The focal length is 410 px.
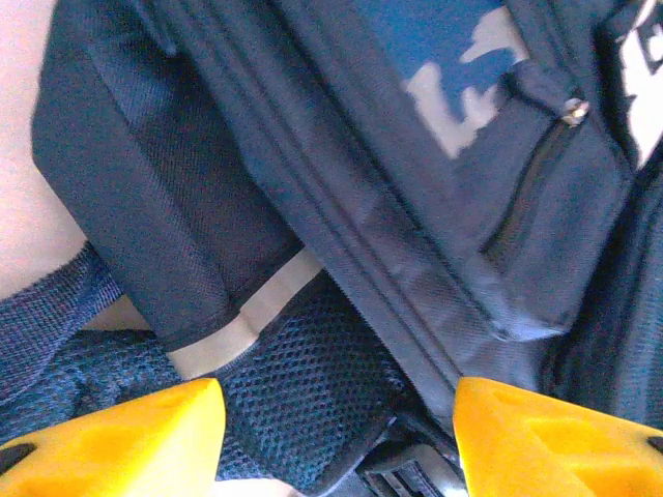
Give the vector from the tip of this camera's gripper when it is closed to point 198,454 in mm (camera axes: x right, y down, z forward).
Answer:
(-28, 6, -15)

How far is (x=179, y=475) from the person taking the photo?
7.0 centimetres

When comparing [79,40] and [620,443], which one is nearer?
[620,443]

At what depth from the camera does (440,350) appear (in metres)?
0.130

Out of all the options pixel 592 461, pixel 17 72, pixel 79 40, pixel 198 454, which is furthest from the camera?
pixel 17 72

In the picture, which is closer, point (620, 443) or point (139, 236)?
point (620, 443)

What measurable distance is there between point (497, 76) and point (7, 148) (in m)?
0.178

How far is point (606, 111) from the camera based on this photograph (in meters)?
0.189

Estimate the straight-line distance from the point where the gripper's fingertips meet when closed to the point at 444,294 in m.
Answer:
0.053

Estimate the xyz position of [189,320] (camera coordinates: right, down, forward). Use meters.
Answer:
(-0.043, 0.022, 0.122)

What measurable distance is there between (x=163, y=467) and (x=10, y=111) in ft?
0.443

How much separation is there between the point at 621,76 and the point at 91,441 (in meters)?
0.237

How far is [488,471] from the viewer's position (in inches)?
2.94

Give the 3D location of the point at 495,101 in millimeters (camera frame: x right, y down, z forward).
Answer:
(63, -56, 157)

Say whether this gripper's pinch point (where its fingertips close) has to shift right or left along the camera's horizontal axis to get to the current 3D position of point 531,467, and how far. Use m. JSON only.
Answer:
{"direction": "right", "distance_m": 0.028}

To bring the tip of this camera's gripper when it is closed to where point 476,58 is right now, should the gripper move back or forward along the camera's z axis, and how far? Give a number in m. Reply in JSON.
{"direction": "forward", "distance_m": 0.059}

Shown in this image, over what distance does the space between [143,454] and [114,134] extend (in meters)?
0.087

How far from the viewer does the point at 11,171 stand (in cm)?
13.5

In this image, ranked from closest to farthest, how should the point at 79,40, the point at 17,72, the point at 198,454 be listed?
the point at 198,454 < the point at 79,40 < the point at 17,72

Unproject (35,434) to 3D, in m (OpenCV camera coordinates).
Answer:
(-0.050, 0.032, 0.068)

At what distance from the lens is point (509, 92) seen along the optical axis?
16.1 cm

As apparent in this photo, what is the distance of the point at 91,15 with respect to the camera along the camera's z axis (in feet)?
0.358

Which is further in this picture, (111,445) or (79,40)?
(79,40)

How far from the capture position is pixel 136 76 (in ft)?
0.374

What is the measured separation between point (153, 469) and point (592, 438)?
71 mm

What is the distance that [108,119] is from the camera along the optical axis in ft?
0.366

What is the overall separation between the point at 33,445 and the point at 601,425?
92mm
